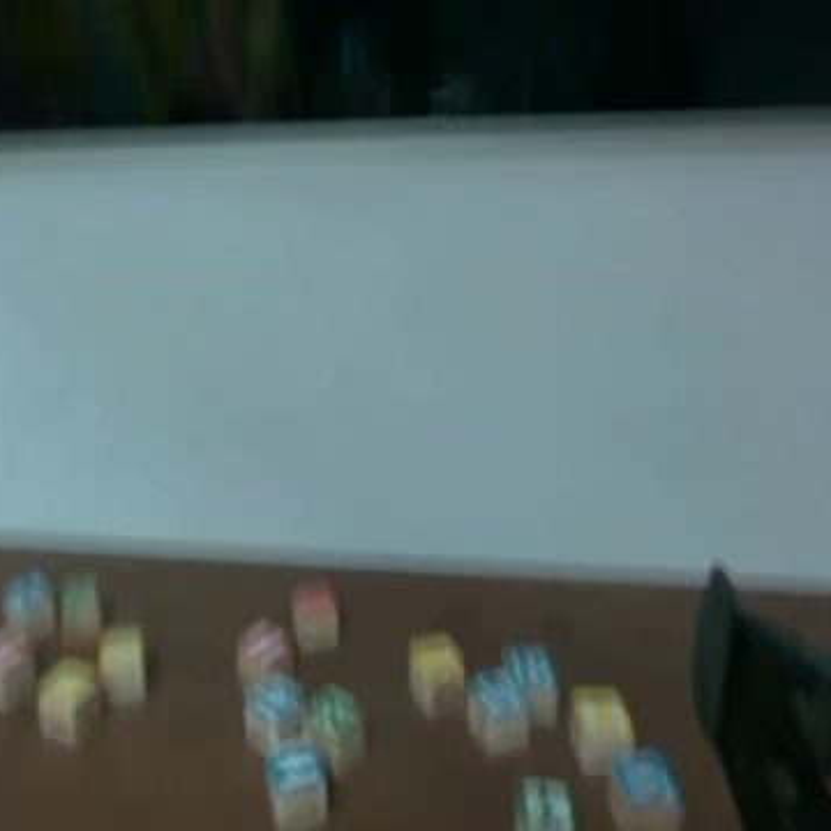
To be in line with the block at 601,728, the fingertips should slide 7.0 inches to the right.
To be level with the cube at 294,769, the gripper must still advance 9.3 inches.
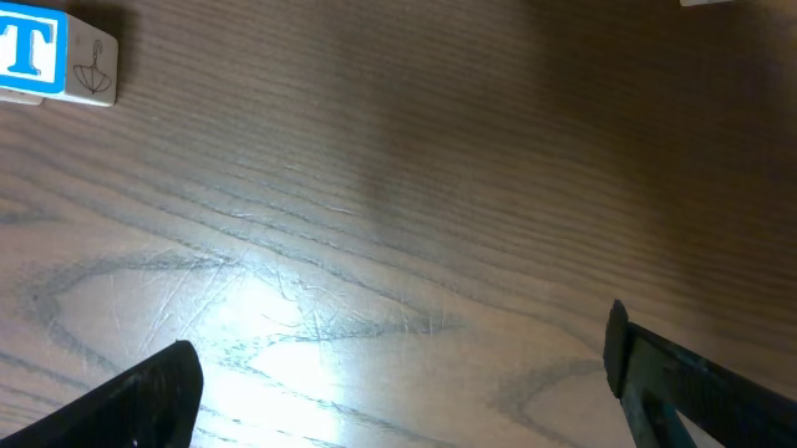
To be in line with the block at 59,55, the fingertips should slide 4.9 inches to the left.
To be level with the block at 59,55, the gripper must still advance 3.4 inches.
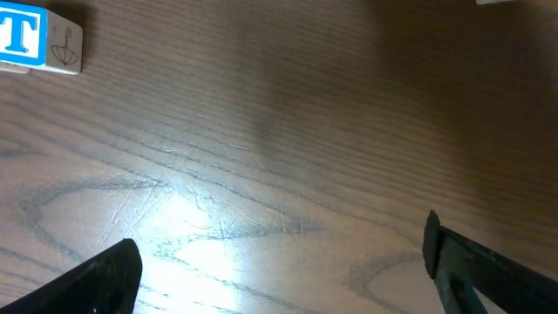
To be in line with the block at 41,38, the fingertips should slide 4.9 inches to the left.
To be level with the block at 41,38, the gripper must still advance 3.4 inches.
